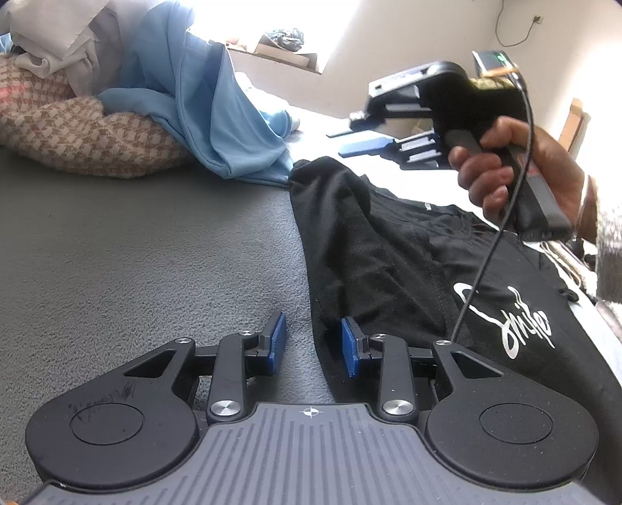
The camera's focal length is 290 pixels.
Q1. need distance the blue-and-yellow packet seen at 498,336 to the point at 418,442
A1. no blue-and-yellow packet visible

Q2. Which of the point at 344,45 or the point at 191,241 is the shorter distance from the camera?
A2. the point at 191,241

Q3. light blue garment visible? (yes/no)
A3. yes

